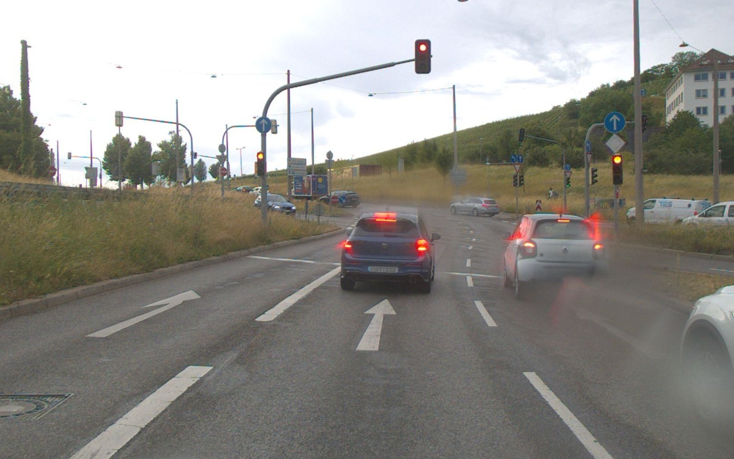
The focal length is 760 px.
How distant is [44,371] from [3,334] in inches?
89.7

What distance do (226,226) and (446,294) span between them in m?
9.76

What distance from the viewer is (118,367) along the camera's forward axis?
7356 millimetres

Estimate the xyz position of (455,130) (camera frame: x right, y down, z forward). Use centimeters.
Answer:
(896, -961, 7678)

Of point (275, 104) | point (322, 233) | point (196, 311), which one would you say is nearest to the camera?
point (196, 311)

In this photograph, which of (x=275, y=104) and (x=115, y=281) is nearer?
(x=115, y=281)

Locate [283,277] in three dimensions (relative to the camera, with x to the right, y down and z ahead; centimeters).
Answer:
(-186, 102, 1686)

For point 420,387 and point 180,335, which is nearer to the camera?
point 420,387

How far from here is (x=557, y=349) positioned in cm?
865

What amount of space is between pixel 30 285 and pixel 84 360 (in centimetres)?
474

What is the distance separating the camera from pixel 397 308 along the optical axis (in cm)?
1203

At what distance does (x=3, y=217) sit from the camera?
1301 cm

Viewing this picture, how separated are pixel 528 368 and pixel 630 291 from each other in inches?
350

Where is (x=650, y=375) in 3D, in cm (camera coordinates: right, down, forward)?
(275, 135, 741)

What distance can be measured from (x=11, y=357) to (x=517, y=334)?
19.1 feet

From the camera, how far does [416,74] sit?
2476 centimetres

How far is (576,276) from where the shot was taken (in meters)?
13.4

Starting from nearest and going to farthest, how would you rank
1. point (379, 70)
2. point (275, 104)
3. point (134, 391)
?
point (134, 391), point (379, 70), point (275, 104)

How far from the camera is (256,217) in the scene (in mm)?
26195

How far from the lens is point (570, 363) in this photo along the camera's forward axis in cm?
790

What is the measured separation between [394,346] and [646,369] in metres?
2.67

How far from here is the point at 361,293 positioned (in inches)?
565
